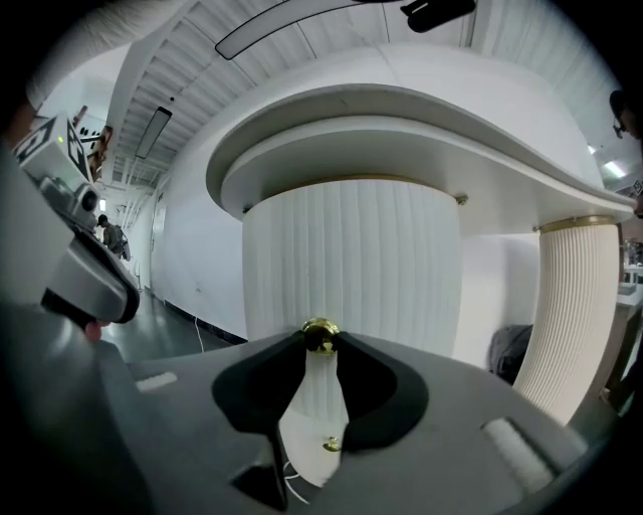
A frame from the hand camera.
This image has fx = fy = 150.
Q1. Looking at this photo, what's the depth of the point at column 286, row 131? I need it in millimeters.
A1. Somewhere near 96 mm.

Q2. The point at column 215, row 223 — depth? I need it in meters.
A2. Close to 1.027 m.

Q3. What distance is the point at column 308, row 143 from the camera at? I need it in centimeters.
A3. It's about 9.9 cm away.

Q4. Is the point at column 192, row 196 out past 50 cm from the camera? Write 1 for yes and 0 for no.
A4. 1

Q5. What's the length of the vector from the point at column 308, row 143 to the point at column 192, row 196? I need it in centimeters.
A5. Around 180.2 cm.

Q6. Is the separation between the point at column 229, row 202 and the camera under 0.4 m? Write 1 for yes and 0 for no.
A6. 1

